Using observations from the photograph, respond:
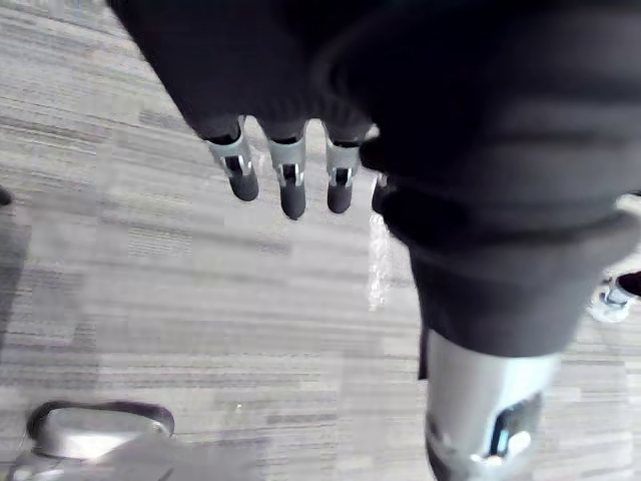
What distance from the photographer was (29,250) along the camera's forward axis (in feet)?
1.565

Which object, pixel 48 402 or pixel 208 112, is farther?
pixel 48 402

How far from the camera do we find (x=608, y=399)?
0.842 metres

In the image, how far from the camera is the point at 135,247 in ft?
1.712

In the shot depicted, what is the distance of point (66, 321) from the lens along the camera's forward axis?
1.584 feet

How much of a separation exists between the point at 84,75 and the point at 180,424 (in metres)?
0.631

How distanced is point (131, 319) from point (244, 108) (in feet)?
1.794

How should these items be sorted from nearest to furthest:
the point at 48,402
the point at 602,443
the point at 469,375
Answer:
the point at 469,375
the point at 48,402
the point at 602,443

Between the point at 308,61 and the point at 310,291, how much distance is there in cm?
55.0

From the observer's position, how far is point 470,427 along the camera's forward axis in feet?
0.284

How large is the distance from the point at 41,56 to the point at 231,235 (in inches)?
17.48

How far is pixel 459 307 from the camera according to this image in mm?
71

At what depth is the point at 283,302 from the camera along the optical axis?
1.912 feet

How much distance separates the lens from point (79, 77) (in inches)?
20.83

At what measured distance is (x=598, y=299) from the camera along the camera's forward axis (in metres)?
0.853

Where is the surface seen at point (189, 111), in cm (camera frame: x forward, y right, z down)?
(9.4, -4.4, -4.3)

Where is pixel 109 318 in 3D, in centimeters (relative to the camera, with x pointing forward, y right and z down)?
(50.1, -36.5, 11.1)

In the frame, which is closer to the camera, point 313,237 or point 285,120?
point 285,120

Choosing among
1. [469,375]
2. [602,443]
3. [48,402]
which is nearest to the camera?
[469,375]

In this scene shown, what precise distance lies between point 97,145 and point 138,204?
12.3 cm

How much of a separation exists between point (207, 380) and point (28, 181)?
439 millimetres

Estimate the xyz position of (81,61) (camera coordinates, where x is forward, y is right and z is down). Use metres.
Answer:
(0.534, -0.443, -0.338)

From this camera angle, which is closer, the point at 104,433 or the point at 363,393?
the point at 104,433
